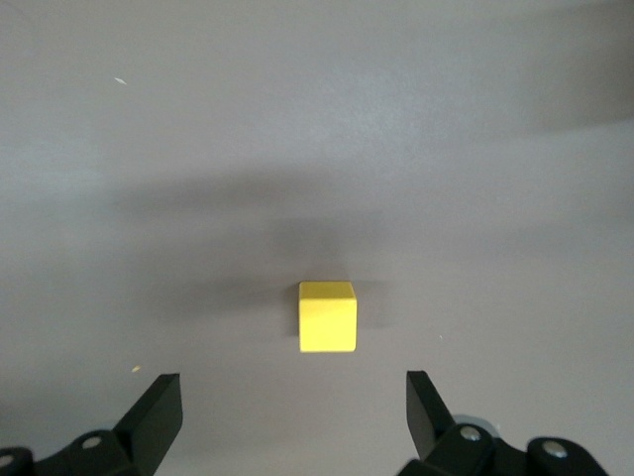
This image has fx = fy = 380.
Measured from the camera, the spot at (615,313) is thirty-eight centimetres away.
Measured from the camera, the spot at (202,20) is thirty-two centimetres away.
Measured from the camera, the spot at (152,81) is thirty-three centimetres away.
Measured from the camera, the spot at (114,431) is eleven centimetres away.
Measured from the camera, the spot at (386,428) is forty-one centimetres away.
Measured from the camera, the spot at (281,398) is forty centimetres away.
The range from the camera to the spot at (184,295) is thirty-seven centimetres.
